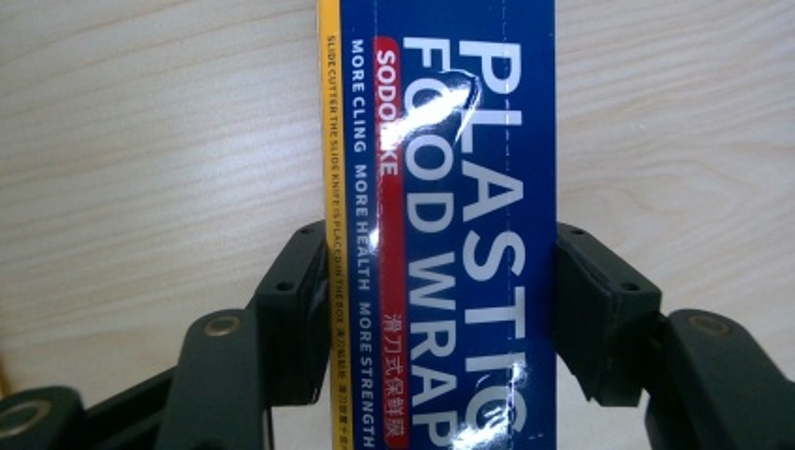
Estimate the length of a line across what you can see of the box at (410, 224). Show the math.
Real size ≈ 4.9 cm
Edge pixels: (327, 224), (554, 224)
Apparent size = 554 - 327 = 227 px
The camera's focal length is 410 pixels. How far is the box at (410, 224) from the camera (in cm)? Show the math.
Depth = focal length × real size / apparent size = 410 × 4.9 / 227 = 8.9 cm
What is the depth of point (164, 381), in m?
0.07
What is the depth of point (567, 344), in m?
0.09
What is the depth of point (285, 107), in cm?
15.4
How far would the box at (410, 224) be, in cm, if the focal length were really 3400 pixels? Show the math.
Depth = focal length × real size / apparent size = 3400 × 4.9 / 227 = 73.4 cm
